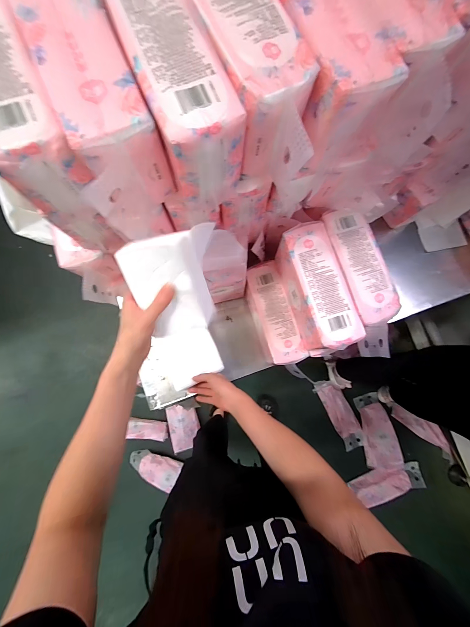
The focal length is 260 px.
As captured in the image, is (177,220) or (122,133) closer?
(122,133)

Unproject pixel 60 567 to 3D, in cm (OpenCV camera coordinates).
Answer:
(-18.4, 26.7, 27.6)

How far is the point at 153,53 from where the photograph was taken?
0.27m

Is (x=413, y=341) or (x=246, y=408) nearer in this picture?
(x=246, y=408)

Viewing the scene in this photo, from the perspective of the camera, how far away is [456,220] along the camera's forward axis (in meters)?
0.78

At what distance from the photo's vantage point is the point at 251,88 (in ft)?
0.89

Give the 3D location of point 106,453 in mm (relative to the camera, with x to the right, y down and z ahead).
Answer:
(-169, 183, 344)

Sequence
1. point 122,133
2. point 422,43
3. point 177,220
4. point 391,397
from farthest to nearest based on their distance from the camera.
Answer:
point 391,397 → point 177,220 → point 422,43 → point 122,133

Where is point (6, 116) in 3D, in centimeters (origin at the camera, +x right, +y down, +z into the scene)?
(-22.4, -19.3, 25.7)

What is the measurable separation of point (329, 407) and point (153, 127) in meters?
1.36

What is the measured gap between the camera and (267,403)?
1.28 meters

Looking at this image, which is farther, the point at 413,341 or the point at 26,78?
the point at 413,341

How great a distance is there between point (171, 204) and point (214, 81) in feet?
0.54

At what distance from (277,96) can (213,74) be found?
0.226 ft

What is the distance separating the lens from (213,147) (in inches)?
11.11

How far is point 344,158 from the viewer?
0.40 m

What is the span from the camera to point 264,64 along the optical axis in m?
0.27

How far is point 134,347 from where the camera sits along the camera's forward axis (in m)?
0.34

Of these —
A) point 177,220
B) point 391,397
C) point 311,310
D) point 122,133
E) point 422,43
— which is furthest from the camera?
point 391,397

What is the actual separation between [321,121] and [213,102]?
0.14 meters

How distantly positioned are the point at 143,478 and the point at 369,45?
1526 millimetres

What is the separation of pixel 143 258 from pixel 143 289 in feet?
0.14

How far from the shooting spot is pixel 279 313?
626 millimetres
